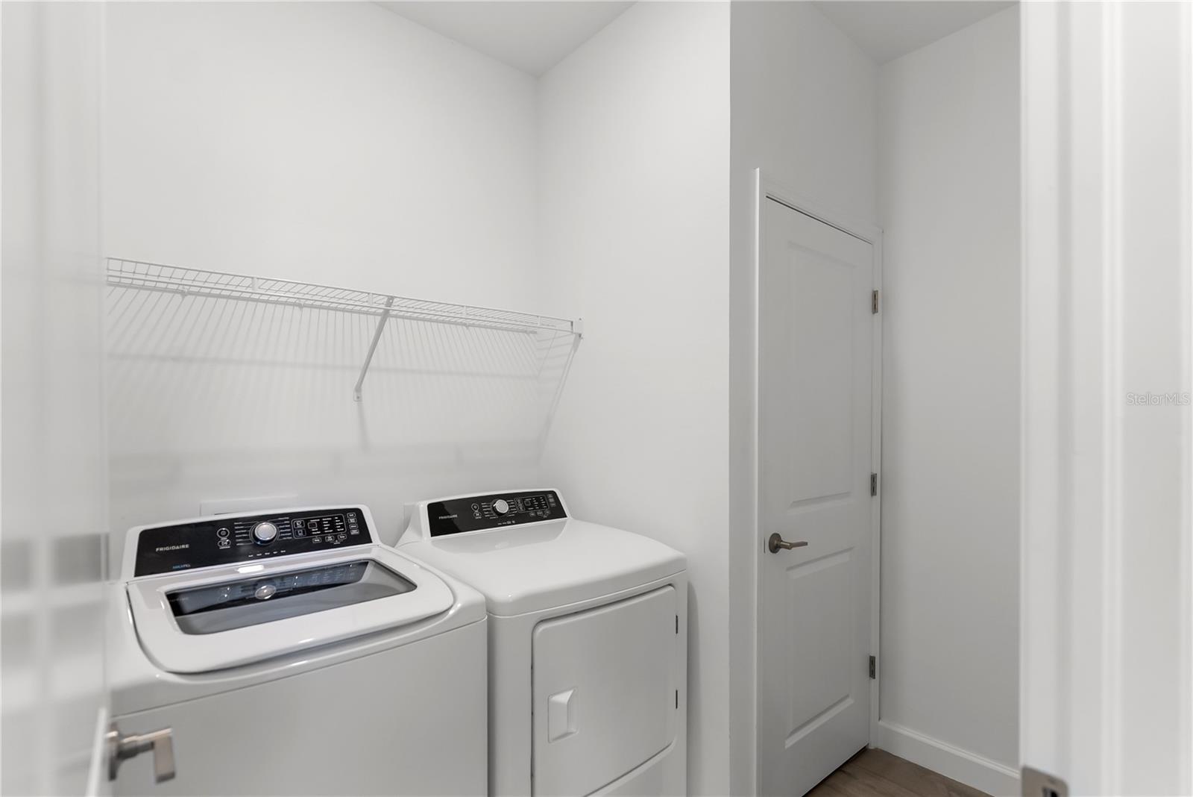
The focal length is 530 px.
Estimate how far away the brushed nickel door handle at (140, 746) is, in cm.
63.2
